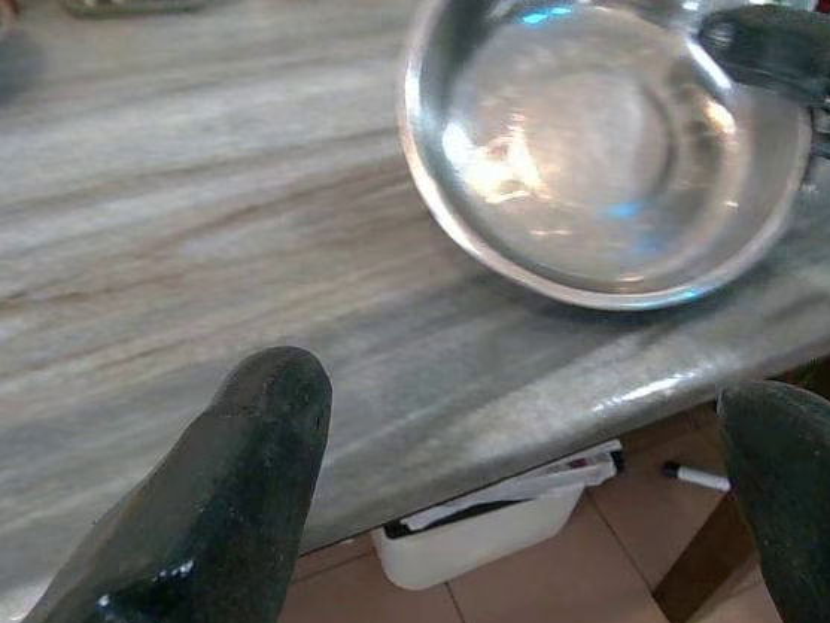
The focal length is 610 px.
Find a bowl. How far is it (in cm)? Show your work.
Pixel: (584, 149)
Edges: (400, 122), (799, 183)
Span in the image = √((799 - 400)² + (183 - 122)²) = 404 px
True span ≈ 14.9 cm
Distance from the camera = focal length · true span / span in the image = 610 · 14.9 / 404 = 22.5 cm
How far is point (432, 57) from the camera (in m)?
0.232
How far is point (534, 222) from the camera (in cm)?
23.2
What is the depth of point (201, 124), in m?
0.281
